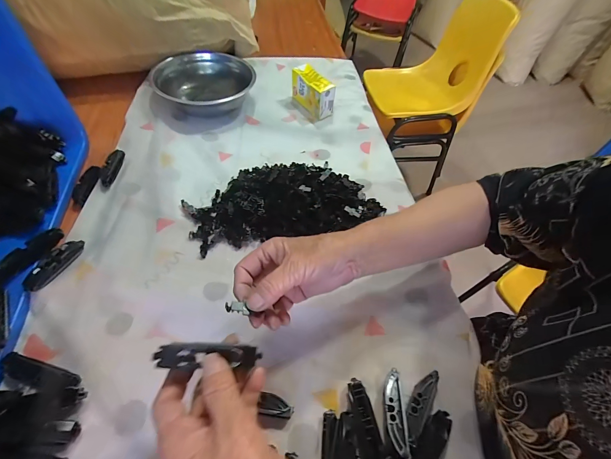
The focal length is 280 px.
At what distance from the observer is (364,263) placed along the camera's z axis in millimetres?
286

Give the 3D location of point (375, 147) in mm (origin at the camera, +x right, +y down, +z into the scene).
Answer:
(137, -162, 545)

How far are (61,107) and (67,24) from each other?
0.592 ft

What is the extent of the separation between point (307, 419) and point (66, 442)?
23.1 centimetres

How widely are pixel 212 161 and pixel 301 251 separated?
328 mm

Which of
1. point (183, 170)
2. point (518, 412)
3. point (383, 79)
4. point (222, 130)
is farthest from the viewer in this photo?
point (383, 79)

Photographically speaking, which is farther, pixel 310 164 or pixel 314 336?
pixel 310 164

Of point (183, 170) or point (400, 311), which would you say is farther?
point (183, 170)

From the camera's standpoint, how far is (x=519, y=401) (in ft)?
0.764

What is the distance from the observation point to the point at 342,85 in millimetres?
658

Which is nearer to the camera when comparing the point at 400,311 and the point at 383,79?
the point at 400,311

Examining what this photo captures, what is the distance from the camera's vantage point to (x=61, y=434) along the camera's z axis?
263 millimetres

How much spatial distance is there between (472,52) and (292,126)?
0.812m

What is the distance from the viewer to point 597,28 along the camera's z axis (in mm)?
1503

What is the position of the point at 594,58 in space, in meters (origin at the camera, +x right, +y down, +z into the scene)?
(1.746, -1.031, 1.671)

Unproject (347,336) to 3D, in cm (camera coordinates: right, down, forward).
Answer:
(5.1, 13.1, 33.9)

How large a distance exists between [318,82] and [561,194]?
1.498ft

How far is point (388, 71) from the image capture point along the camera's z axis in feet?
3.540

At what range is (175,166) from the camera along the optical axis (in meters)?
0.477

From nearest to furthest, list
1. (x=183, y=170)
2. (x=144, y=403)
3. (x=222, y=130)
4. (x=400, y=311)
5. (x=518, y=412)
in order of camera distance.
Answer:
(x=518, y=412)
(x=144, y=403)
(x=400, y=311)
(x=183, y=170)
(x=222, y=130)

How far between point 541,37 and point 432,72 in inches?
43.45

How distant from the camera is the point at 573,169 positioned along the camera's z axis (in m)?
0.251

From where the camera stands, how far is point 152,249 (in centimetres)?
38.8
